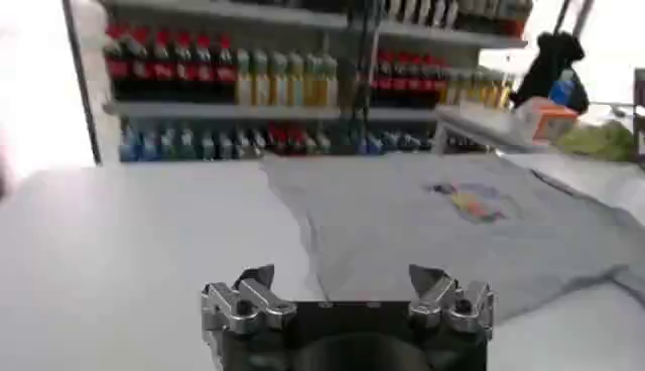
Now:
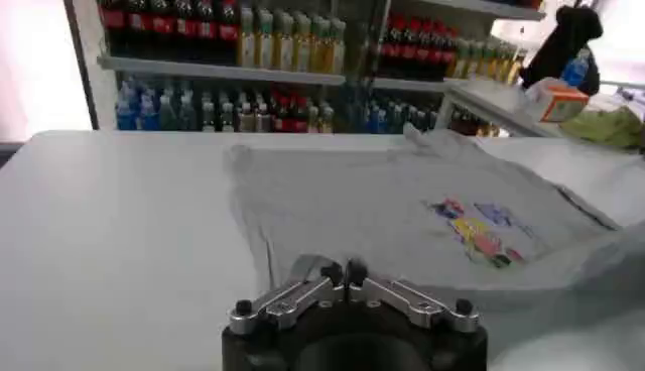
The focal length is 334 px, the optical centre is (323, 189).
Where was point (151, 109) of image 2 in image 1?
[153, 149]
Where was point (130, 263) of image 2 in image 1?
[121, 285]
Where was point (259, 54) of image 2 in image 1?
[256, 94]
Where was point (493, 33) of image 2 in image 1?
[480, 63]
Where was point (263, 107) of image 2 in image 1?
[261, 143]
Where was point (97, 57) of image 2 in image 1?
[102, 105]
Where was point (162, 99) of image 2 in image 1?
[164, 140]
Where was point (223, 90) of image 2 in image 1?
[222, 129]
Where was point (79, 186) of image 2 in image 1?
[75, 216]
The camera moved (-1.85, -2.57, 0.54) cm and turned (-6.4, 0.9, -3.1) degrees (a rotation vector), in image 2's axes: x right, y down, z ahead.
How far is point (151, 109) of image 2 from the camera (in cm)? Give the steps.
Same point in image 1: (153, 149)
Lens distortion: small
With the camera's turn undone = (153, 149) rotated by (6.4, -0.9, 3.1) degrees = (146, 100)
Disparity in y = 100 - 109 = -9 px, too small to triangulate
Estimated depth ~ 122.2 cm
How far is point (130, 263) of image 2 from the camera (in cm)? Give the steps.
Same point in image 1: (121, 285)
Lens distortion: small
With the camera's turn undone = (121, 285) rotated by (6.4, -0.9, 3.1) degrees = (115, 236)
Disparity in y = 236 - 263 = -27 px
Pixels from centre = 236 - 189 = 47 px
Depth = (focal length * move down - pixels from centre * move ahead) / disparity = (334 * (-2.57) - 47 * 0.54) / (-27) = (-858.38 - 25.38) / (-27) = -883.76 / (-27) = 32.7 cm
